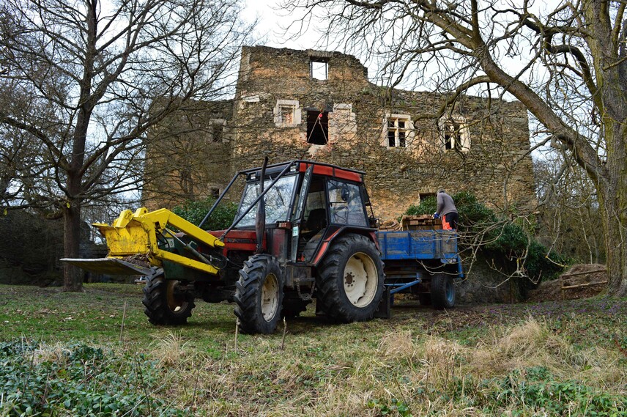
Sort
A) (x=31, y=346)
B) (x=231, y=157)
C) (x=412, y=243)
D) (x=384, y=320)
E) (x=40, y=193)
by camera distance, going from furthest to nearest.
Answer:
(x=231, y=157) > (x=40, y=193) > (x=412, y=243) > (x=384, y=320) > (x=31, y=346)

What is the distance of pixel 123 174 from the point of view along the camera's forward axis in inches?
478

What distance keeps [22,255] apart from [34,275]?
34.9 inches

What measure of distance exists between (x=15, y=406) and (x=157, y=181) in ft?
35.9

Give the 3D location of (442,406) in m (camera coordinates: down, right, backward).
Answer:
(1.09, 0.71, -3.03)

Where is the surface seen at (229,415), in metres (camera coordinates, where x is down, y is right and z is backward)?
(1.14, -0.46, -3.03)

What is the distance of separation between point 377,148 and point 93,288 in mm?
9906

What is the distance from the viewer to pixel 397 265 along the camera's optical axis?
32.8 ft

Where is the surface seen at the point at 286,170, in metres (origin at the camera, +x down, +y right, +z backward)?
(-0.50, -0.36, -7.22)

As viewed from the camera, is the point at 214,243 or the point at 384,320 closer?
the point at 214,243

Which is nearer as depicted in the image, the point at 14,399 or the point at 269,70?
the point at 14,399

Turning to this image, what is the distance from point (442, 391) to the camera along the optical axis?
10.8 feet

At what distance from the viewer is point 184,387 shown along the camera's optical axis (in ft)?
11.0

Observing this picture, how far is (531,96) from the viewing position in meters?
8.80

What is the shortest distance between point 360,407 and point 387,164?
16.1 meters

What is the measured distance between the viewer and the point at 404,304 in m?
12.2

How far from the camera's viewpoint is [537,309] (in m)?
8.51

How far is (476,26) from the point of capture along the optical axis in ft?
28.5

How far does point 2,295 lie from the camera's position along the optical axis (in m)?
10.5

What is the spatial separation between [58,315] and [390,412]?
6062 mm

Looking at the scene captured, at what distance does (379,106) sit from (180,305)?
5.41m

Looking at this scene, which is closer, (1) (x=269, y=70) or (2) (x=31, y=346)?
(2) (x=31, y=346)

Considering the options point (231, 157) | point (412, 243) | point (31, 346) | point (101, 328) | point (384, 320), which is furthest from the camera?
point (231, 157)
